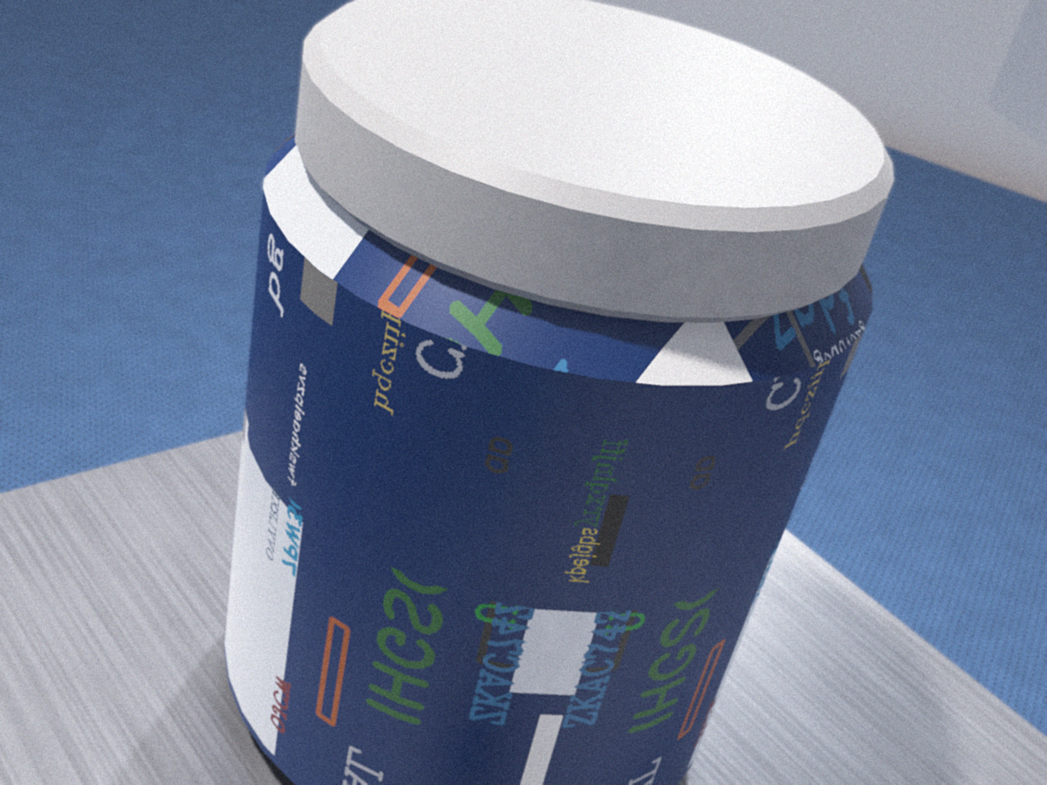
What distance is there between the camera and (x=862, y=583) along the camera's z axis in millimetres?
2381

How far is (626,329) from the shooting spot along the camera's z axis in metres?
0.140

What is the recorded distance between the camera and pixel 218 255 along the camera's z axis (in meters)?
2.969

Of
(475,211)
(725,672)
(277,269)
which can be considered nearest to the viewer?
(475,211)

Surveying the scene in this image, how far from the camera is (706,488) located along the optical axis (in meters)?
0.152

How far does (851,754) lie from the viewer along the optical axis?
0.224 meters

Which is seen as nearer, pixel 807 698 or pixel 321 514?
pixel 321 514

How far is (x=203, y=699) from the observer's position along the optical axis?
20.6 centimetres

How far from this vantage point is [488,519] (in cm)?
15.0

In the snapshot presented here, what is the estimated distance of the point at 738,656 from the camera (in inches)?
9.46

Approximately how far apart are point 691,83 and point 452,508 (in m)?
0.068

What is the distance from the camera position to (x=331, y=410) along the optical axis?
0.502 feet

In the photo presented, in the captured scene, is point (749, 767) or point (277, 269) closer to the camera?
point (277, 269)

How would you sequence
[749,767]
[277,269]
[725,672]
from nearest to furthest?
1. [277,269]
2. [725,672]
3. [749,767]

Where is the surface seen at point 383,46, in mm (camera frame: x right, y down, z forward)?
(-18, -44, 157)

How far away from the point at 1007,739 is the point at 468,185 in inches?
6.61

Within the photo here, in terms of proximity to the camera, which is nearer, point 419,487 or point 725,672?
point 419,487

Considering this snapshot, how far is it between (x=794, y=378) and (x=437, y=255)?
46 millimetres

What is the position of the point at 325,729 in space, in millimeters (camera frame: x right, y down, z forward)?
(-29, 49, 179)

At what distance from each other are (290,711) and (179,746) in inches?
1.07

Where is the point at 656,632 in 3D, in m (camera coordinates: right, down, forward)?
(0.018, 0.032, 0.165)

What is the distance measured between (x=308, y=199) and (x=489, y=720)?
7.4 cm

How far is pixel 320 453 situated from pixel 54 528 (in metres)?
0.101
